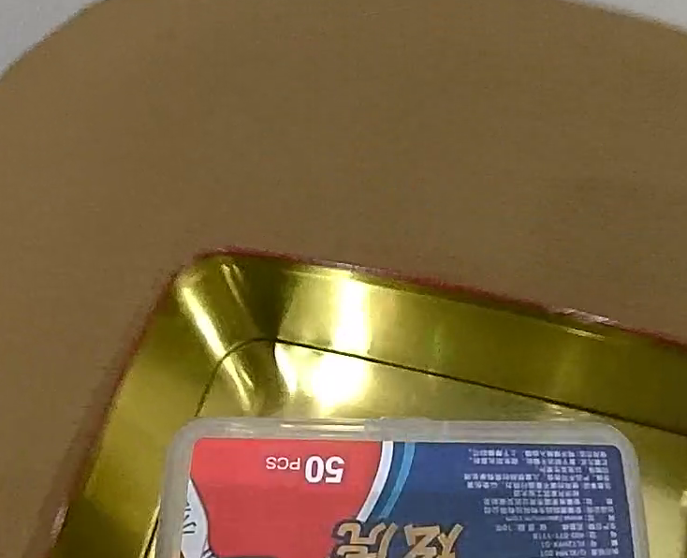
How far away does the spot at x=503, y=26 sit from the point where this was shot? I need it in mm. Approx. 322 millimeters
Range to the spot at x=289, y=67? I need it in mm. Approx. 318 millimeters
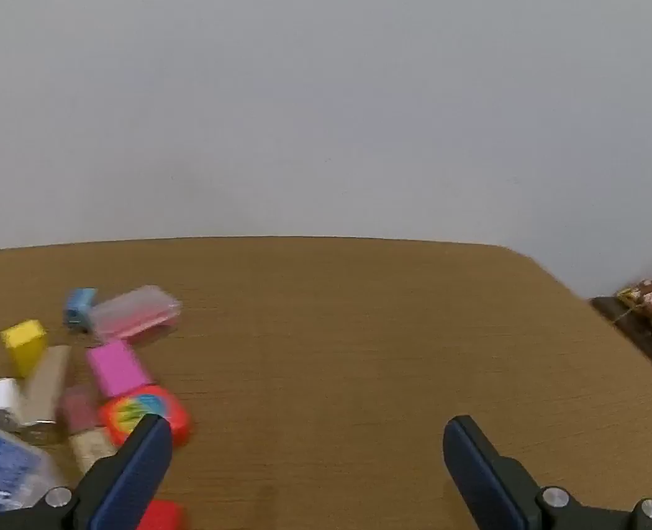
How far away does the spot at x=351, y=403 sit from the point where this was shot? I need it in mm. Approx. 233 millimeters
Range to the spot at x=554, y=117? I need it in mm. Approx. 467 millimeters
